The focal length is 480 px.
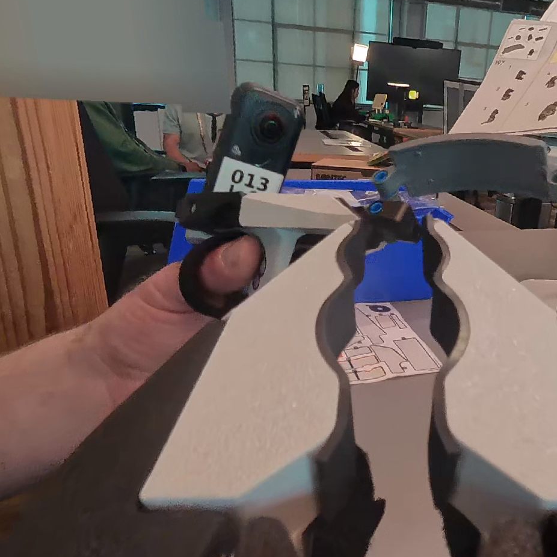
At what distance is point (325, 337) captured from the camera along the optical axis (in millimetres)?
92

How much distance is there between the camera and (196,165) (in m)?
2.788

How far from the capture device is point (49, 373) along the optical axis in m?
0.319

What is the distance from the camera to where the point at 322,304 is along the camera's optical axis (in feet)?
0.320

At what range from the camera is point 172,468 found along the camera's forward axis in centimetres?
7.2

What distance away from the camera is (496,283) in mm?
96

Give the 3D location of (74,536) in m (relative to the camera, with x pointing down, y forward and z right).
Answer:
(0.031, 0.067, -0.023)

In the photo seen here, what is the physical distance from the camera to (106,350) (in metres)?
0.293

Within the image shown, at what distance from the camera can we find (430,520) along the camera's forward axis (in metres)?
0.265

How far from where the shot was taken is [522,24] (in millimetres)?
563
